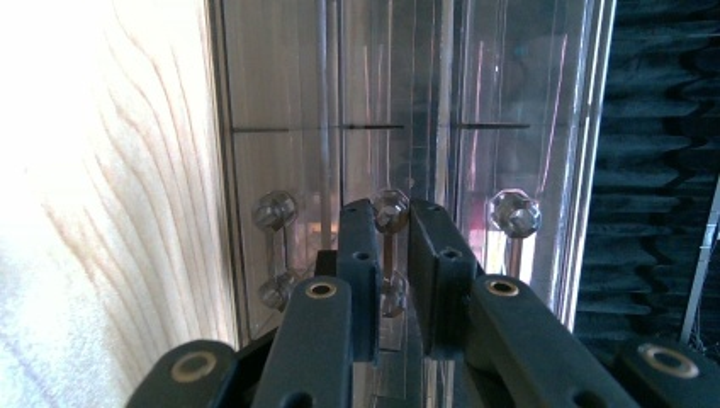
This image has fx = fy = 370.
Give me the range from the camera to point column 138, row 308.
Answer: 3.3 inches
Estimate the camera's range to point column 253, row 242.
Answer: 4.6 inches
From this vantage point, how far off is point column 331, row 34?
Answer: 4.0 inches
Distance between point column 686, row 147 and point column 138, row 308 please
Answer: 86.2 inches
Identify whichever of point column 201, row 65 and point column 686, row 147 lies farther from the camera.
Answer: point column 686, row 147
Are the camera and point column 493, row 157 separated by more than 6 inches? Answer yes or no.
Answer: no
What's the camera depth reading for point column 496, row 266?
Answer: 3.5 inches
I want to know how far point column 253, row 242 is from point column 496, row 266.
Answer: 2.8 inches
